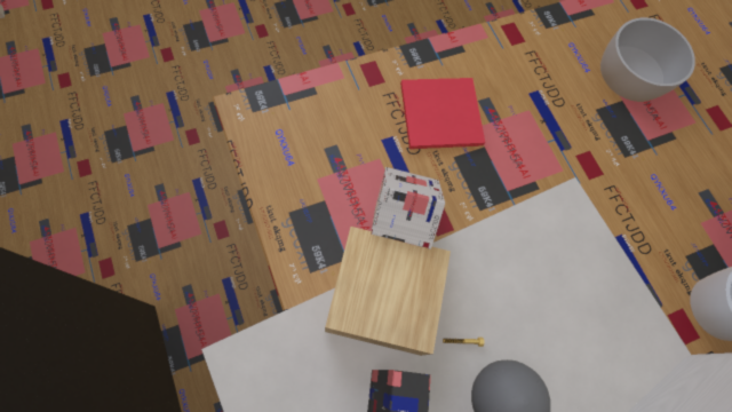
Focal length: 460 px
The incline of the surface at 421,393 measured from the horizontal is 0°.
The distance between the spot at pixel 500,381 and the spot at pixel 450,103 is 30.4 cm.
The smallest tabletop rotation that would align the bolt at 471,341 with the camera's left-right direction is 1°.
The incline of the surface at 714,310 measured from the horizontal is 85°.
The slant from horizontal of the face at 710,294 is 85°.
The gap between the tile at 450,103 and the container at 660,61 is 16.6 cm.
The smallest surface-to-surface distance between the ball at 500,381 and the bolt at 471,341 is 2.2 cm.
